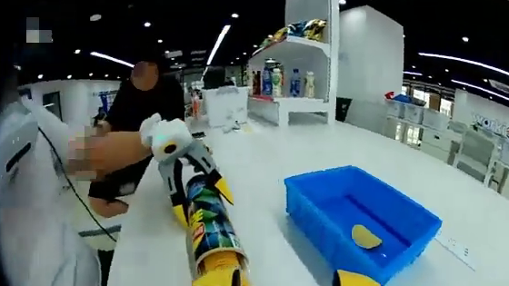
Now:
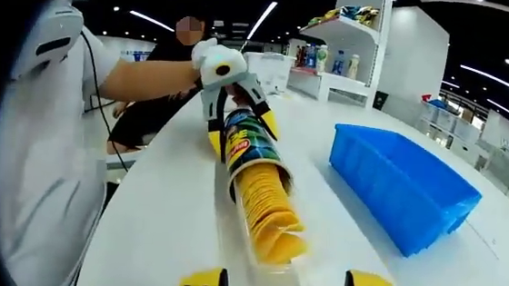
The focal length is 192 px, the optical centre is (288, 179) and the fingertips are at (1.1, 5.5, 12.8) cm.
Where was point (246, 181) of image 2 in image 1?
[208, 267]
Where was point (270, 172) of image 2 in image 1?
[226, 257]
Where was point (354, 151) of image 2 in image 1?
[305, 205]
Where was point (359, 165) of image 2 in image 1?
[311, 219]
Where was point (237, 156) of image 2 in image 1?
[197, 244]
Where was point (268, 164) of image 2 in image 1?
[223, 252]
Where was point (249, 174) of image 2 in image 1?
[209, 262]
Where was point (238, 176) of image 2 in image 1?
[201, 264]
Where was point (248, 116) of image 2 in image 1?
[204, 187]
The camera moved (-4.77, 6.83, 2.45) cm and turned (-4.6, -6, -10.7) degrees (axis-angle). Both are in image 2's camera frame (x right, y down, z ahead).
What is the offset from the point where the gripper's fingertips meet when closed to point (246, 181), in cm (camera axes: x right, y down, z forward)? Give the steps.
Match in image 1: (208, 267)
Lens distortion: too large to triangulate
Estimated depth ~ 16.7 cm
Right of the camera = (x - centre x) * depth / focal length = (246 - 288) * 16.7 / 192 = -3.7 cm
Down from the camera = (y - centre y) * depth / focal length = (181 - 179) * 16.7 / 192 = 0.2 cm
Offset = (right, down, depth) - fingertips = (-3.7, 0.2, 16.7) - (1.1, 5.5, 12.8) = (-4.8, -5.3, 3.9) cm
If I closed now, would that point be between the fingertips? no
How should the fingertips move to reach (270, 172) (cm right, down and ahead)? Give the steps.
Match in image 1: (226, 257)
Lens distortion: too large to triangulate
Estimated depth ~ 17.3 cm
Right of the camera = (x - centre x) * depth / focal length = (270 - 288) * 17.3 / 192 = -1.6 cm
Down from the camera = (y - centre y) * depth / focal length = (172 - 179) * 17.3 / 192 = -0.6 cm
Offset = (right, down, depth) - fingertips = (-1.6, -0.6, 17.3) - (1.1, 5.5, 12.8) = (-2.7, -6.1, 4.5) cm
If I closed now, would that point be between the fingertips? no
